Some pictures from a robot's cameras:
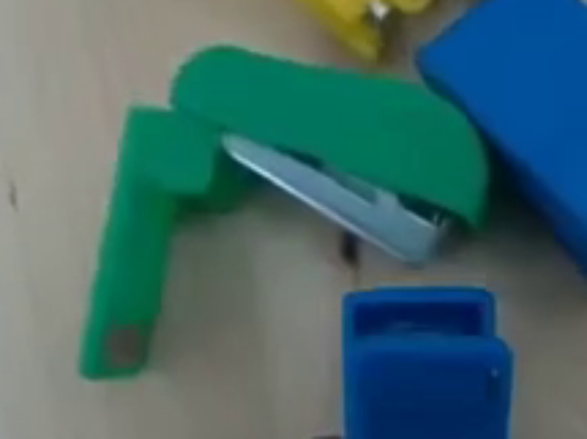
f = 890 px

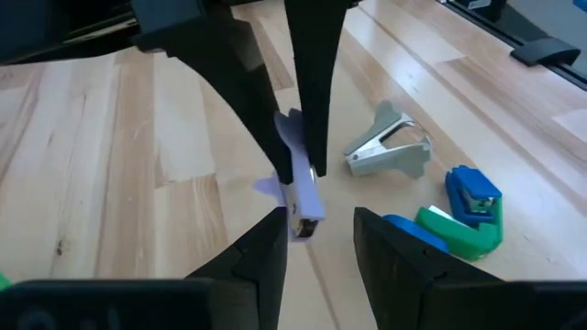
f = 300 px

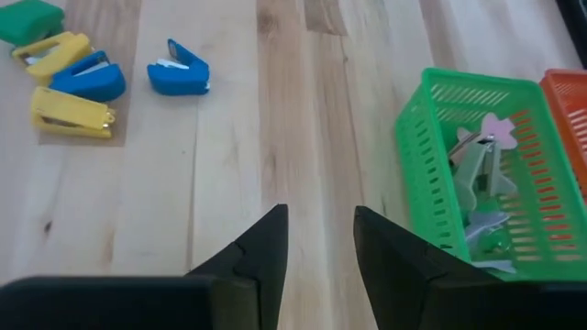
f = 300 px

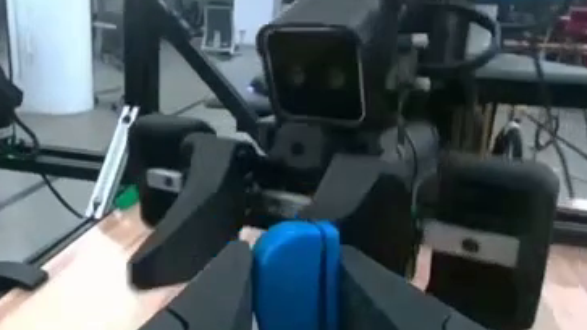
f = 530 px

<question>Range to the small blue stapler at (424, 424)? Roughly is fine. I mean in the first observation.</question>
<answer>roughly 8 centimeters</answer>
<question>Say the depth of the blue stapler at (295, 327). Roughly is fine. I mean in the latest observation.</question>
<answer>roughly 10 centimeters</answer>
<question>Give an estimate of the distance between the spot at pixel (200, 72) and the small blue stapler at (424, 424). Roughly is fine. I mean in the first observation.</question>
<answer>roughly 4 centimeters</answer>
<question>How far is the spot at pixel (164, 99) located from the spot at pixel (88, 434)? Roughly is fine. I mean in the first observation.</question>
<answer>roughly 4 centimeters</answer>
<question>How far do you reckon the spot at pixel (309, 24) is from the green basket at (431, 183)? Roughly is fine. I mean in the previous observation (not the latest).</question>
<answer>roughly 17 centimeters</answer>
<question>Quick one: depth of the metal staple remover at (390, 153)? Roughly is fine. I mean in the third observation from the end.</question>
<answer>roughly 19 centimeters</answer>
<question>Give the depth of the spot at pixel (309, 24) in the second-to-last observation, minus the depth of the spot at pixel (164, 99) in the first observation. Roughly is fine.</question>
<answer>15 centimeters</answer>
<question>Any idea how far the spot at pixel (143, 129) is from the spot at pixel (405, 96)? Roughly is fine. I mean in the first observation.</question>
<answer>roughly 3 centimeters</answer>
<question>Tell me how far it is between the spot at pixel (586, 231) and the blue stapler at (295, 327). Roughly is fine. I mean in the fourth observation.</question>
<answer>roughly 62 centimeters</answer>
